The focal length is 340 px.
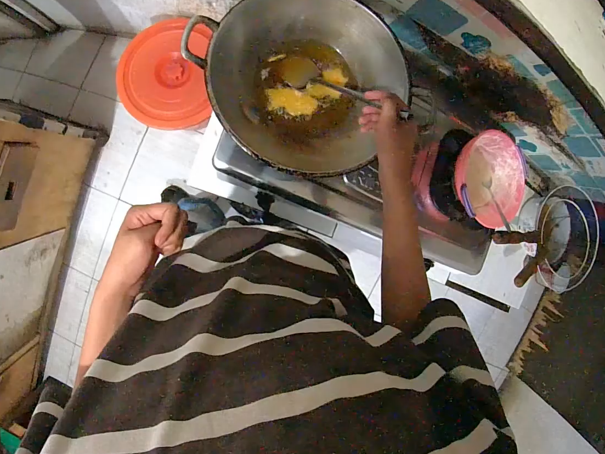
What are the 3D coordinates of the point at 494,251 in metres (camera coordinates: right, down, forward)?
(0.634, 0.067, 0.970)

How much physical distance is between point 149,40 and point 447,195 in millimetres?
943

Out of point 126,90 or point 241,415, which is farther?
point 126,90

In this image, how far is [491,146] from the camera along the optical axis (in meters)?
0.686

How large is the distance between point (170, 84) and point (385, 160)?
2.597ft

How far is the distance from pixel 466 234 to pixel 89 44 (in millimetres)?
1589

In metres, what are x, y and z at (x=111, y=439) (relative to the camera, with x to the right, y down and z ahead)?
(-0.126, 0.149, 0.171)

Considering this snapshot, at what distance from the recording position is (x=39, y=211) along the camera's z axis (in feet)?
2.727

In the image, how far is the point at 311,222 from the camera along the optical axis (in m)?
0.854

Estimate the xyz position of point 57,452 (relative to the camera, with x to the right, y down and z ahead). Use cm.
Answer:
(-16.8, 16.4, 15.2)

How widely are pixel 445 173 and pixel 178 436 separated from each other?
76.4cm

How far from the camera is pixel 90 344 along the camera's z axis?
11.95 inches

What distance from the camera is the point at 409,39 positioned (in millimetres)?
673

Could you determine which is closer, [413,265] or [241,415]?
[241,415]

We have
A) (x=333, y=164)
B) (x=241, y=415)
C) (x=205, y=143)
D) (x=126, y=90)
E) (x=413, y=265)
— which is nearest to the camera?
(x=241, y=415)

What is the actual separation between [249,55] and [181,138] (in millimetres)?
775

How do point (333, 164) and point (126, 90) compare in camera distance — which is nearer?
point (333, 164)

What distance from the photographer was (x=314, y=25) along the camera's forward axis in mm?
591

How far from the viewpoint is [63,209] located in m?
0.997

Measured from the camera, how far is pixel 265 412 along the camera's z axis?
0.196 m

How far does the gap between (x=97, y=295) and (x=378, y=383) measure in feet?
0.955

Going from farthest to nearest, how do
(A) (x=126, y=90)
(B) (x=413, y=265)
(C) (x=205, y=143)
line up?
1. (A) (x=126, y=90)
2. (C) (x=205, y=143)
3. (B) (x=413, y=265)

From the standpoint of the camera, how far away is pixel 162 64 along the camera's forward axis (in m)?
0.881
